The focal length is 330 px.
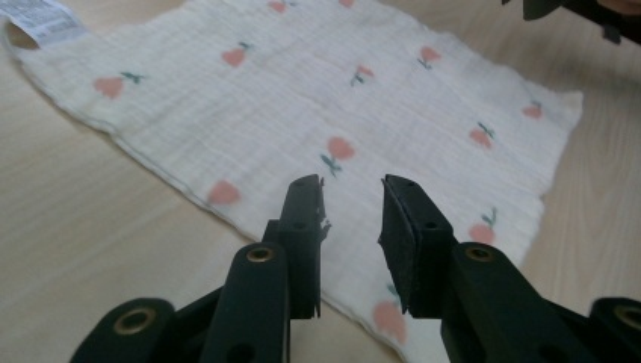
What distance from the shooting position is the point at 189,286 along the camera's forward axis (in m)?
0.13

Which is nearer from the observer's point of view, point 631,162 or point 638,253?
point 638,253

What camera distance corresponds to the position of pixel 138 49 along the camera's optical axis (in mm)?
209

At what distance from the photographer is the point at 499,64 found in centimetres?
30.4

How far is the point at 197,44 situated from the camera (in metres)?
0.22

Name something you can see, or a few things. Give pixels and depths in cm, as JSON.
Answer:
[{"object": "fabric", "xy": [362, 114], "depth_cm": 21.9}]

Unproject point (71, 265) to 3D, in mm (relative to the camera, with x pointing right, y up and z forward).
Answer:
(-99, -34, 129)

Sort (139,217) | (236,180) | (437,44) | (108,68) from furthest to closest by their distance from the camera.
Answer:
(437,44) > (108,68) > (236,180) > (139,217)

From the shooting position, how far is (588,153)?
25.2 centimetres

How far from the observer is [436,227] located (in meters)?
0.07

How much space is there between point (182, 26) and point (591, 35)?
1.539 ft

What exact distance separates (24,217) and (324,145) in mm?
144

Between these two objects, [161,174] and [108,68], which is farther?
[108,68]

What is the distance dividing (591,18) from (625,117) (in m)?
0.26

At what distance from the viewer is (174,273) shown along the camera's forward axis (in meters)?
0.14

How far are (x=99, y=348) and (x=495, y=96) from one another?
300 millimetres

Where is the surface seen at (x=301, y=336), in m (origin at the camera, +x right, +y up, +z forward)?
(-0.007, -0.063, 0.132)

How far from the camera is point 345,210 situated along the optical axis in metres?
0.17
